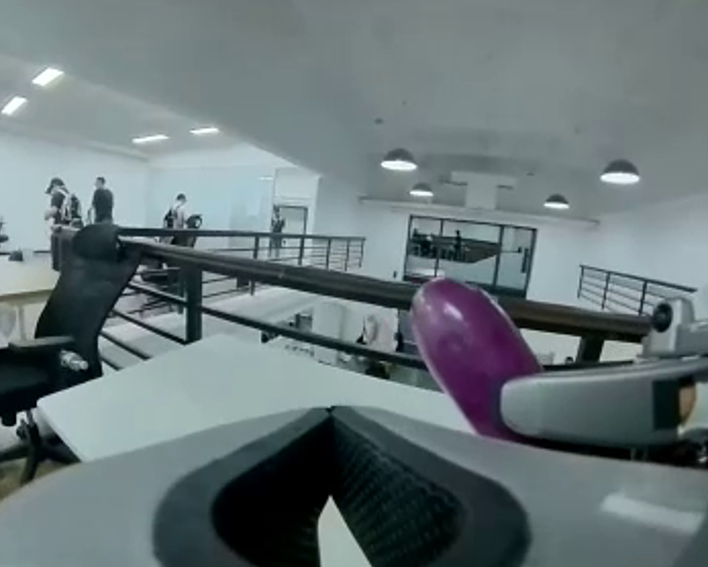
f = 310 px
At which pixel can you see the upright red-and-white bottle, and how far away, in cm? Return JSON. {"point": null, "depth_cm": null}
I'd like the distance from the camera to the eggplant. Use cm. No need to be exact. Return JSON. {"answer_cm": 14}
